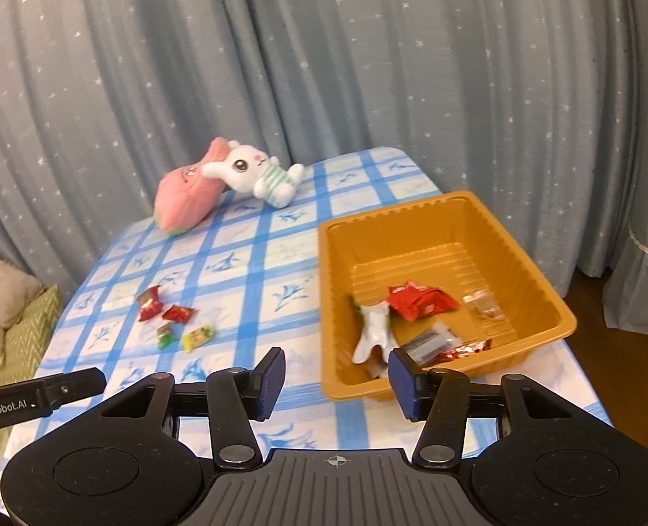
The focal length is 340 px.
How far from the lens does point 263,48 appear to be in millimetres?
729

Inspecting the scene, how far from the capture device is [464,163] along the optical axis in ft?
2.943

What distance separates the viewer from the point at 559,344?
0.901 feet

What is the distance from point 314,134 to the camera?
839 millimetres

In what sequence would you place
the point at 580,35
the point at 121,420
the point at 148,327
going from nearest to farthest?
the point at 121,420, the point at 148,327, the point at 580,35

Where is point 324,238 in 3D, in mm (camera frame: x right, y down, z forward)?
(1, -30, 426)

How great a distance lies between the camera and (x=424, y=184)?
0.608 metres

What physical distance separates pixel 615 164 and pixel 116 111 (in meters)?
1.616

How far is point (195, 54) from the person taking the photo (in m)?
0.665

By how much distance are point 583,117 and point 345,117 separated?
74.1 centimetres

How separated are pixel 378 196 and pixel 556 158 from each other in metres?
0.731

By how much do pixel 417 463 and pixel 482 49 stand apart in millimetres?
1054

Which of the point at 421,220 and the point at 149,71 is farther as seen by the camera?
the point at 149,71

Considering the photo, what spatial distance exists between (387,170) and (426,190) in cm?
14.3

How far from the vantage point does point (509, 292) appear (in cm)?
32.1

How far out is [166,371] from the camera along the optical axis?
39.5 cm

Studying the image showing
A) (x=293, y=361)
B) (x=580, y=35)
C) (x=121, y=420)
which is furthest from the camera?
(x=580, y=35)

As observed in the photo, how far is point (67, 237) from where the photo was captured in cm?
93.3

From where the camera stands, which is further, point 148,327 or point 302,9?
point 302,9

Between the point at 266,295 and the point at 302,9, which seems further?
the point at 302,9

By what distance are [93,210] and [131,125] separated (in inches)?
12.54

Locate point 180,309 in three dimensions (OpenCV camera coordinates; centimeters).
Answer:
(-21.1, 6.6, 47.2)

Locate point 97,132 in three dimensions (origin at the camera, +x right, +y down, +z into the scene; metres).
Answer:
(-0.651, -0.380, 0.775)
